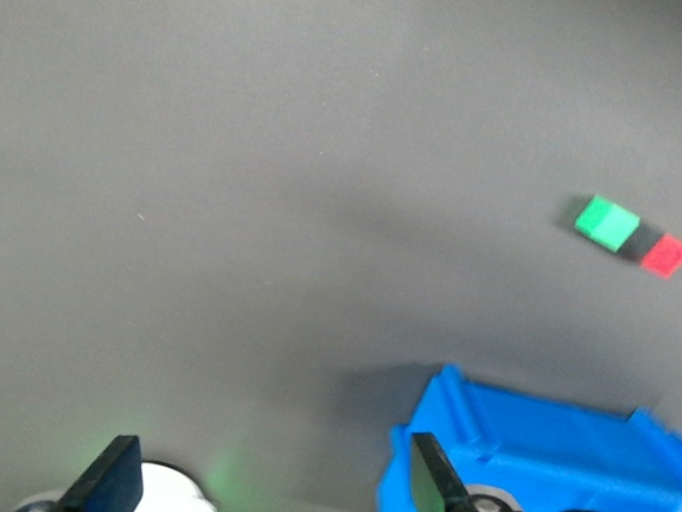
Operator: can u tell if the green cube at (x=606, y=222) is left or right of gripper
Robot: right
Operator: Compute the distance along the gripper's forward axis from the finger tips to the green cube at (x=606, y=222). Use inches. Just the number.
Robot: 11.9
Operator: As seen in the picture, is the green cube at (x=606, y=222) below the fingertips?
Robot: no
